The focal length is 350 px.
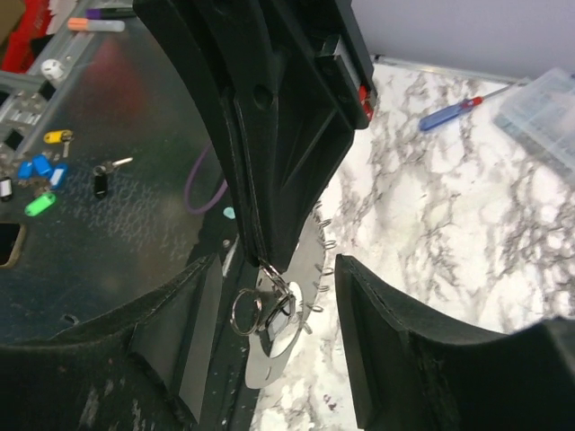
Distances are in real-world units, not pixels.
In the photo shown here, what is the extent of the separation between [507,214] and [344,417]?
0.376 metres

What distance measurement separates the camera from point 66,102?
2.198 feet

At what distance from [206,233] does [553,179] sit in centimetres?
55.1

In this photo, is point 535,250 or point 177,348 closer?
point 177,348

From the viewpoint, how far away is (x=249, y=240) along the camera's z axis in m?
0.162

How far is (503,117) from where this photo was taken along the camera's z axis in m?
0.567

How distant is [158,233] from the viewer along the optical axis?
546mm

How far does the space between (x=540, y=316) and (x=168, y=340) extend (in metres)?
0.537

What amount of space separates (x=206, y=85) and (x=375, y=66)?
606mm

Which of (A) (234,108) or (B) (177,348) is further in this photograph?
(A) (234,108)

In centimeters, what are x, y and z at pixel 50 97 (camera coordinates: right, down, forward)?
(-46.6, -23.5, 67.7)

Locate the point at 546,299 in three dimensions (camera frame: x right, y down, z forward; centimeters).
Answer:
(35.1, 11.1, 47.6)

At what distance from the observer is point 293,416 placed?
43.7cm

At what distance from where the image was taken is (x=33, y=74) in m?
0.701

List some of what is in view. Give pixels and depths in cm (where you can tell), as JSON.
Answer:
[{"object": "pale silvery keyring hoop", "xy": [266, 359]}, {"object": "blue-handled screwdriver", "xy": [454, 112], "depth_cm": 59.3}, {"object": "small round ring", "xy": [244, 312]}]

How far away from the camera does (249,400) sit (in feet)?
1.472

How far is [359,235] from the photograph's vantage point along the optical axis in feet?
1.734

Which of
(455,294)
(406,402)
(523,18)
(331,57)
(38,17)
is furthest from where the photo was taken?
(38,17)
